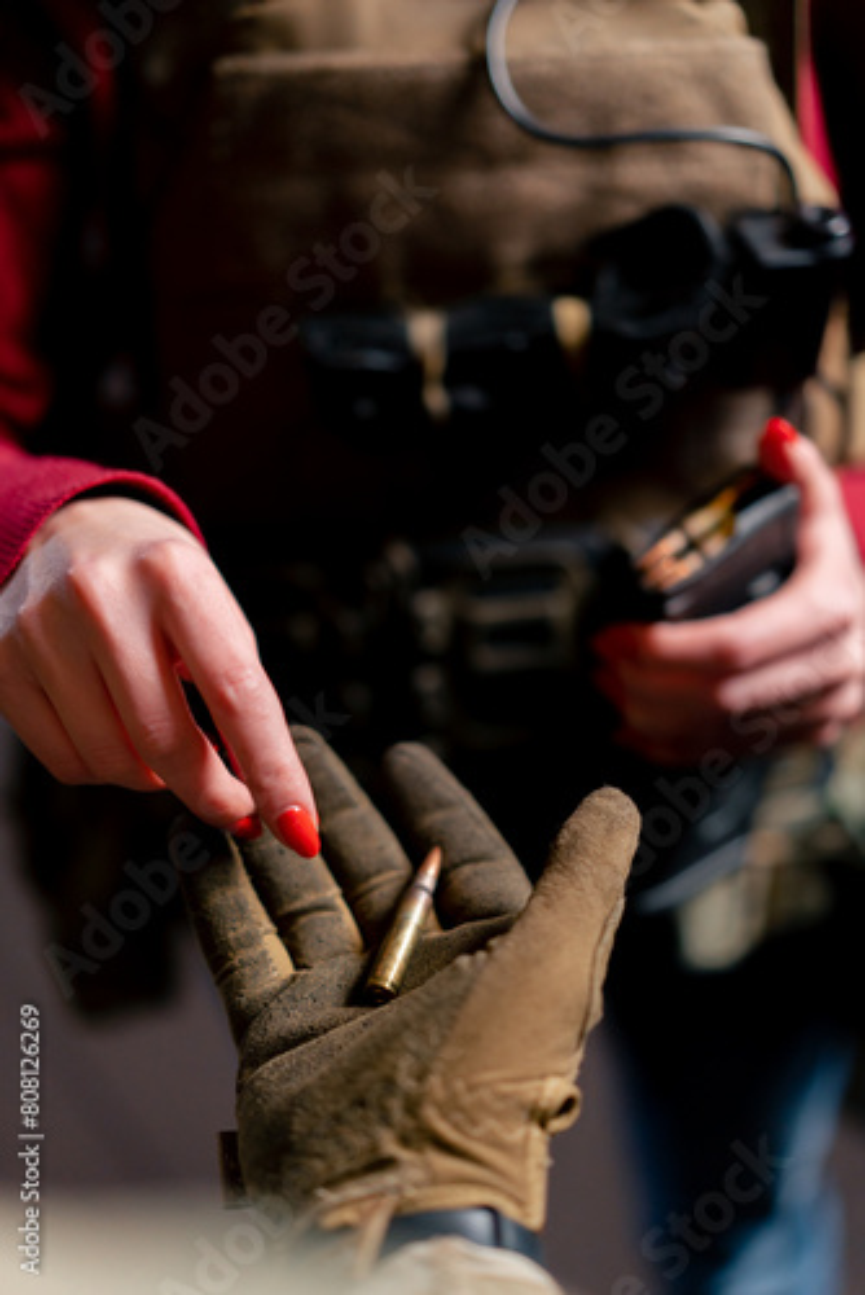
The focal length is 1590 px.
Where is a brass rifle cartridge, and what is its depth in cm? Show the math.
Location: (402, 933)
Opposite edges: (376, 1003), (438, 848)
Apparent span = sqrt((438 - 376)^2 + (1003 - 848)^2) = 167 px
Actual span: about 5.3 cm
Depth = focal length * actual span / apparent span = 1590 * 5.3 / 167 = 50.5 cm
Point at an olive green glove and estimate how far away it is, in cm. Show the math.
Location: (451, 1016)
Opposite edges: (348, 1223), (462, 788)
Apparent span = sqrt((462 - 348)^2 + (1223 - 788)^2) = 450 px
Actual span: about 12.9 cm
Depth = focal length * actual span / apparent span = 1590 * 12.9 / 450 = 45.6 cm
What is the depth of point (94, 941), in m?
0.630
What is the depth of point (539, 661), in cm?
66.2
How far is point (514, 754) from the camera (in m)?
0.653
